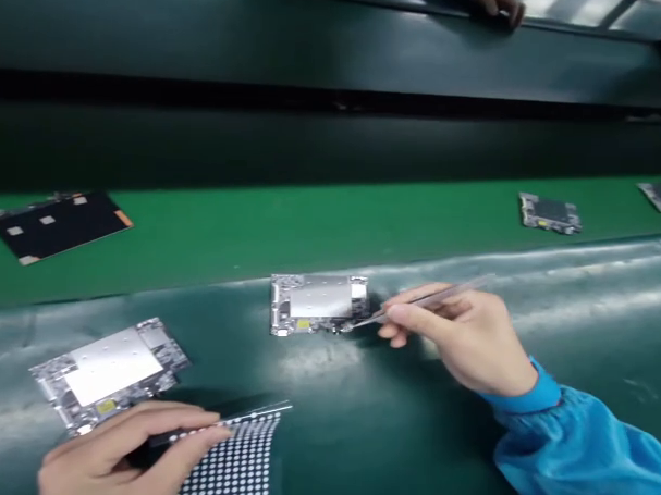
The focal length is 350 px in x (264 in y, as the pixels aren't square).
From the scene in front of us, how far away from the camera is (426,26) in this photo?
0.677 metres

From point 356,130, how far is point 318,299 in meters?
0.341

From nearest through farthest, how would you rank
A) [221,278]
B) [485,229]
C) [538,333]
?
[221,278] < [538,333] < [485,229]

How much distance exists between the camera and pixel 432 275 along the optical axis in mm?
362

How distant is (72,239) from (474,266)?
396 millimetres

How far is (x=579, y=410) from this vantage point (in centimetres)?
23.7

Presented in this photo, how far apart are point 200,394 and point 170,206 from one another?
0.747 ft

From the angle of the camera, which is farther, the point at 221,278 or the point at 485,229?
the point at 485,229

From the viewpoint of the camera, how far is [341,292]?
1.060 ft

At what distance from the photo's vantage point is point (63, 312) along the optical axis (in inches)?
10.05

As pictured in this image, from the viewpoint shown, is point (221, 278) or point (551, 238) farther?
point (551, 238)

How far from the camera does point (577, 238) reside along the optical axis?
477 millimetres

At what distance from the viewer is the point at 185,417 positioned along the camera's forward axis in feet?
0.643

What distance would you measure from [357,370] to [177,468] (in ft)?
0.535

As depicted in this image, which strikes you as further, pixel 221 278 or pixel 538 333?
pixel 538 333

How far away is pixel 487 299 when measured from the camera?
0.864 feet

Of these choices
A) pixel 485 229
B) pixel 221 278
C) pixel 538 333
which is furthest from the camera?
pixel 485 229

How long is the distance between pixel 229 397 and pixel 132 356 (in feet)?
0.286

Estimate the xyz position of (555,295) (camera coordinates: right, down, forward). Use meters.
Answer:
(0.262, 0.076, 0.412)

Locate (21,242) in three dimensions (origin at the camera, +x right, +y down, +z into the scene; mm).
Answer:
(-260, -5, 280)

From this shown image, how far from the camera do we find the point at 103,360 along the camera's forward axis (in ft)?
0.811

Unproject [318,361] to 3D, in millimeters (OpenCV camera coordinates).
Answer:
(-11, 133, 295)

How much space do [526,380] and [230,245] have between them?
27.8cm
